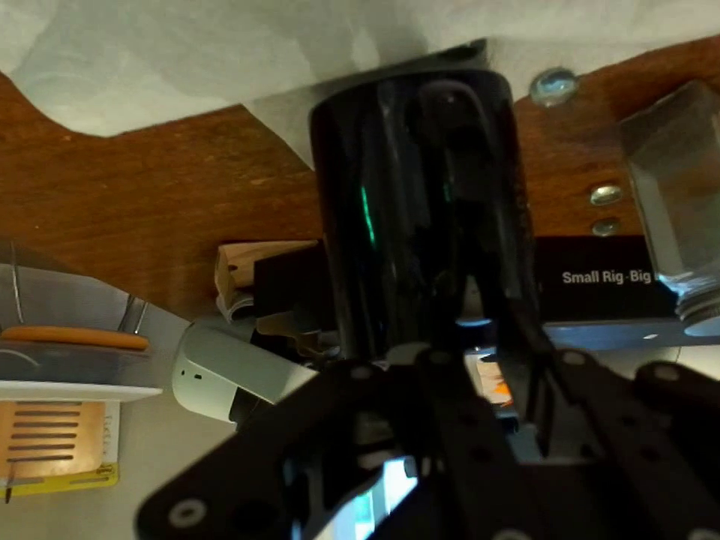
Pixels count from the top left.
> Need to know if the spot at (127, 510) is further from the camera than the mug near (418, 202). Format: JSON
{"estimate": true}
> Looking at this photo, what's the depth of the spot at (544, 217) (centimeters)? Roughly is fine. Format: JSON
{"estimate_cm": 36}
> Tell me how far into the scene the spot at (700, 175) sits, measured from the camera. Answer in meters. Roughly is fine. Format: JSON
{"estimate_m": 0.23}
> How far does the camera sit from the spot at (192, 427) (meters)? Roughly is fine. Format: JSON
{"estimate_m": 2.44}
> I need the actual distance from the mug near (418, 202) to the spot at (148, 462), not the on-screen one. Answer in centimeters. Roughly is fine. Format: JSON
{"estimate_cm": 246}
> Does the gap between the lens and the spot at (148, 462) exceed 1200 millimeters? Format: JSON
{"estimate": true}
